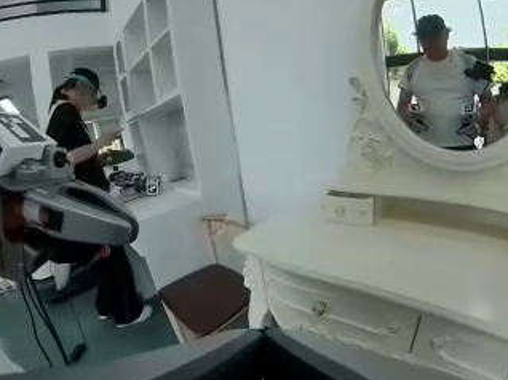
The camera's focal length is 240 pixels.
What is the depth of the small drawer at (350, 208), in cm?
70.7
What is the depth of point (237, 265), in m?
1.325
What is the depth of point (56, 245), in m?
0.200
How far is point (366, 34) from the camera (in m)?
0.584
